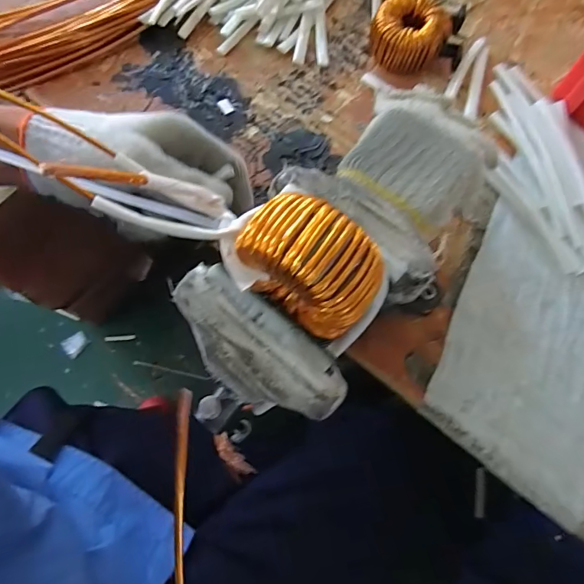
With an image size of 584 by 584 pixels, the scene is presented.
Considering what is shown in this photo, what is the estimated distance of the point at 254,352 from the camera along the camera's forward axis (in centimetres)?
22.8

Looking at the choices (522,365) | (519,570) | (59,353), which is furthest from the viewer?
(59,353)

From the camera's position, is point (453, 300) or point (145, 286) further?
point (145, 286)

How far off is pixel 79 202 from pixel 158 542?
1.051ft

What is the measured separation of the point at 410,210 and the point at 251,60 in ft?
0.94

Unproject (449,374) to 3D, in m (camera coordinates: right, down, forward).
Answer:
(0.120, 0.062, 0.348)

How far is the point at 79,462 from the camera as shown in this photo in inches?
16.44

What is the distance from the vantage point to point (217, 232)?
214 millimetres

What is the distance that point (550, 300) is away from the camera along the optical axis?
36.6cm

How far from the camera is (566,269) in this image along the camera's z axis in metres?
0.37

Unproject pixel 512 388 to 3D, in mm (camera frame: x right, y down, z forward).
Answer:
(163, 71, 343)

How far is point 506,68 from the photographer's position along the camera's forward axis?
0.44 m

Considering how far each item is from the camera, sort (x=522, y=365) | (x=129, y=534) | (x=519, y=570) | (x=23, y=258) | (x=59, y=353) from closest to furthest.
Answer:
1. (x=522, y=365)
2. (x=129, y=534)
3. (x=23, y=258)
4. (x=519, y=570)
5. (x=59, y=353)

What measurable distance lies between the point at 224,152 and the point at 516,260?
10.24 inches

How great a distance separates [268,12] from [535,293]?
0.38 metres

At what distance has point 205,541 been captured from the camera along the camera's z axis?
1.380 feet

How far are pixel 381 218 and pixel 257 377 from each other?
11.4 centimetres

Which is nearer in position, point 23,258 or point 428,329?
point 428,329

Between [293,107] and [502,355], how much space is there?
29.3cm

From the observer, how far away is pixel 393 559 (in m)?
1.13

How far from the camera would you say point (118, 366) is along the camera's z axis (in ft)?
3.71

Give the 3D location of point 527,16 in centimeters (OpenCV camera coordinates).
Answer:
(25.0, -29.6, 46.4)
